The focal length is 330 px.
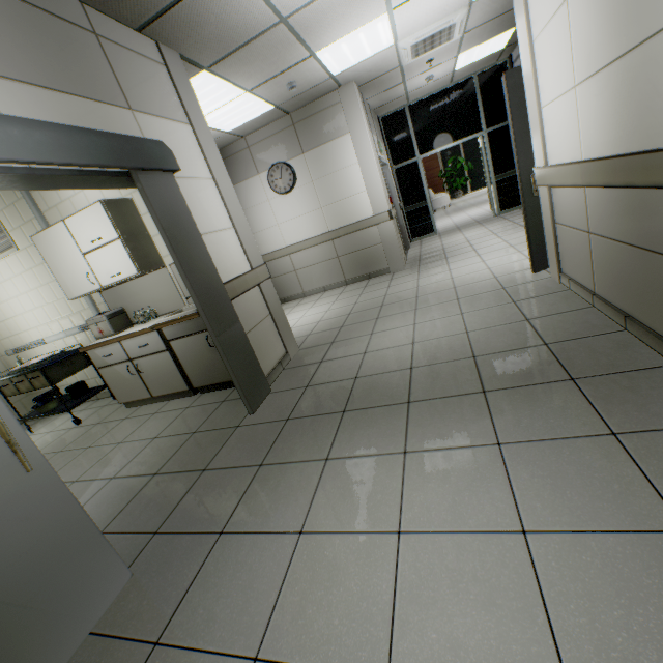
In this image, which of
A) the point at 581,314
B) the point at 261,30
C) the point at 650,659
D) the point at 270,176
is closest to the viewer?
the point at 650,659

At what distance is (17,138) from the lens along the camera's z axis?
166 centimetres

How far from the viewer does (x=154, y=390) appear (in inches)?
159

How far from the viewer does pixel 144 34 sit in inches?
112

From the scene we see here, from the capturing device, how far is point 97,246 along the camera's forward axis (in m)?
3.60

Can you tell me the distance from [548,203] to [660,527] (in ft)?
9.52

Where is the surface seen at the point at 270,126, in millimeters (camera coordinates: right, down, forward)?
(-1122, -3788, 6137)

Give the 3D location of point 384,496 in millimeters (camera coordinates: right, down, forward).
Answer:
(272, 841, 1688)

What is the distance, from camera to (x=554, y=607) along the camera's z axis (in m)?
1.07

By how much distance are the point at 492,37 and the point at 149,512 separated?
8447 mm

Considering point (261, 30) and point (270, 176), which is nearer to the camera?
point (261, 30)

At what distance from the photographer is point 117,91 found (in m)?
2.47

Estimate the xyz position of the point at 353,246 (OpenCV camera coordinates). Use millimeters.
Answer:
(445, -1706, 6617)

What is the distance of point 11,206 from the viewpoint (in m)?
4.21

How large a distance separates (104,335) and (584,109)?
16.7 feet

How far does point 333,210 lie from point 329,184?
0.46m

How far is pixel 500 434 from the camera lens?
1806mm

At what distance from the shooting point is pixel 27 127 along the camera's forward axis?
1.73 meters

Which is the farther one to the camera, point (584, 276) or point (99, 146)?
point (584, 276)

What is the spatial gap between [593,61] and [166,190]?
2.96 meters

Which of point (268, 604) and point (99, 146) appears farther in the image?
point (99, 146)

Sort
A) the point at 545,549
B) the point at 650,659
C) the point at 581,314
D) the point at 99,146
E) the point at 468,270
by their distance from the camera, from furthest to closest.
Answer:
the point at 468,270 → the point at 581,314 → the point at 99,146 → the point at 545,549 → the point at 650,659

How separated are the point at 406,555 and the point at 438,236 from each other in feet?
28.0
